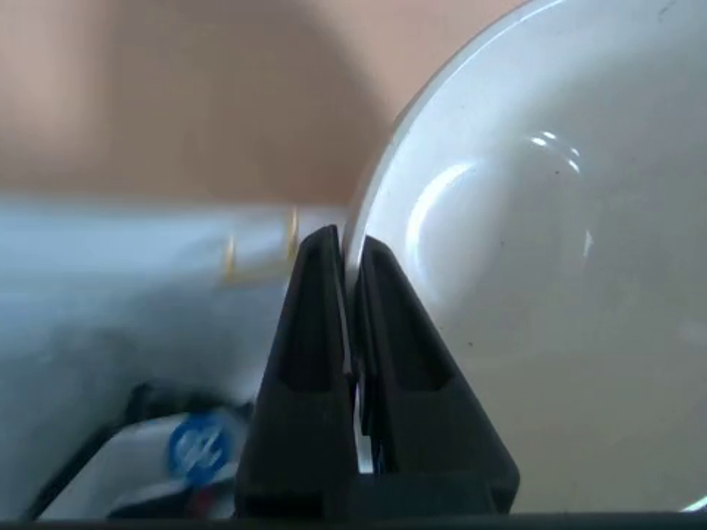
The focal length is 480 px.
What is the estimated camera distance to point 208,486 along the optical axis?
0.64 metres

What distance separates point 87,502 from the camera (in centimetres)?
56.1

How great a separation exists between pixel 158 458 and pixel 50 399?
0.868ft

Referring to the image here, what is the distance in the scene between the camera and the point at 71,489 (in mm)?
561

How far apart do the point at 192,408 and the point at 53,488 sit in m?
0.20

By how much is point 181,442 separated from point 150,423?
50mm

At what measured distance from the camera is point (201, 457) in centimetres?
64.4

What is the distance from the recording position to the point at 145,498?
60.1 cm

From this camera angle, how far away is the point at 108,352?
0.80 meters

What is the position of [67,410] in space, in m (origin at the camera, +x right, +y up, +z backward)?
(-0.477, -0.242, -0.750)

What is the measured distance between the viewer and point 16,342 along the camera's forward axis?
0.71 meters

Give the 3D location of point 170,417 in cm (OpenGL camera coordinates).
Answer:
(-26.7, -22.1, -67.0)

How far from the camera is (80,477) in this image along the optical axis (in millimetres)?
567
